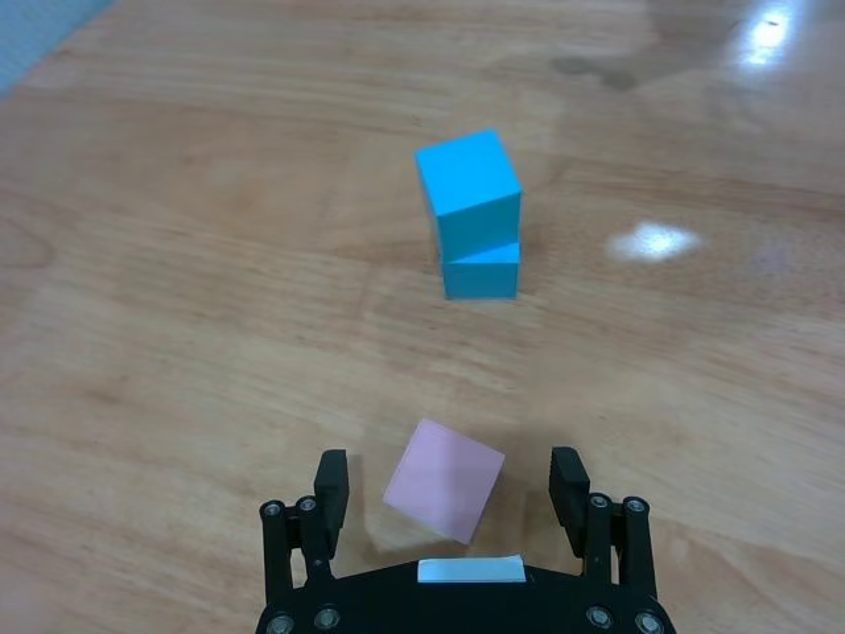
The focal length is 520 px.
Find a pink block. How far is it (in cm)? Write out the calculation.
Pixel: (445, 480)
Endpoints: (423, 525), (467, 436)
Size in the image = √((467 - 423)² + (525 - 436)²) = 99 px
Actual size ≈ 3.1 cm
Depth = focal length · actual size / size in the image = 520 · 3.1 / 99 = 16.3 cm
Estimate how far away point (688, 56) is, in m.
0.263
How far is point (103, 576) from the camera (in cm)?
19.7
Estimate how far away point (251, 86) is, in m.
0.297
